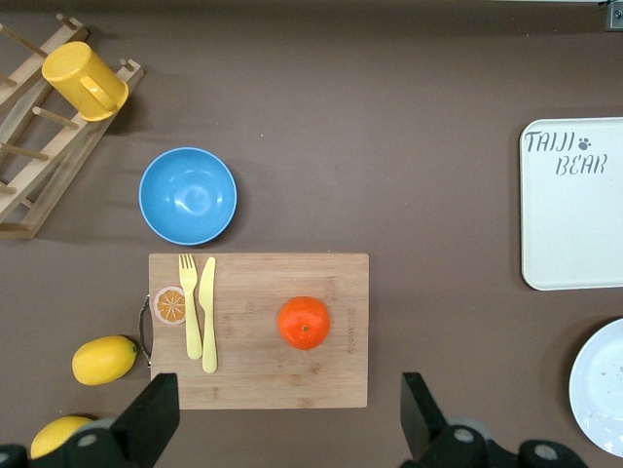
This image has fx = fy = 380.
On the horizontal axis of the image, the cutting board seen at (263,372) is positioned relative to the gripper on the left.
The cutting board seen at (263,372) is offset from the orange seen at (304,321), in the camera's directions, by 0.064 m left, 0.092 m down and 0.060 m forward.
